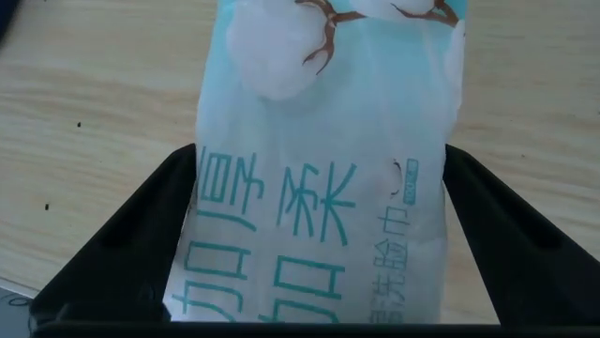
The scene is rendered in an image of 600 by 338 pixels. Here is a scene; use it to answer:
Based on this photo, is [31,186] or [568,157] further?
[31,186]

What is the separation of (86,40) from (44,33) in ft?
0.137

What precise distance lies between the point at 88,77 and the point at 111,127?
0.047m

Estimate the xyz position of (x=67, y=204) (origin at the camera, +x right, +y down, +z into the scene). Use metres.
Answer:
(-0.154, 0.023, 0.201)

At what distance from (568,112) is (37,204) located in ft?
1.077

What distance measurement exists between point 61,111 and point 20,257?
10.2 centimetres

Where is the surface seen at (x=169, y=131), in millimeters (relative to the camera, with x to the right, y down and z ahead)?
(-85, -25, 198)

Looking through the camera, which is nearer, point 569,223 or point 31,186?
point 569,223

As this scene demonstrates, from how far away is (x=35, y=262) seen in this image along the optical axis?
19.7 cm

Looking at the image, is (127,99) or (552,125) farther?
(127,99)

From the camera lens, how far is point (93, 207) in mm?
197

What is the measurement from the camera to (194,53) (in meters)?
0.206

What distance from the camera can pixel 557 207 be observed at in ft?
0.509

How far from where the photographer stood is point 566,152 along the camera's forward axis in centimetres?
15.9

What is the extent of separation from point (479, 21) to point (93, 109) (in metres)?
0.256

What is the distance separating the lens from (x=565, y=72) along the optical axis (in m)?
0.166

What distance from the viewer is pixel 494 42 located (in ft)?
0.572

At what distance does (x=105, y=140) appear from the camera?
0.205 m

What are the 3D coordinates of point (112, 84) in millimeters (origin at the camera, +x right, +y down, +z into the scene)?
(-132, -60, 214)

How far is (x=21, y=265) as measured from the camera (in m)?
0.198

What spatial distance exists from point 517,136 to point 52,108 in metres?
0.303
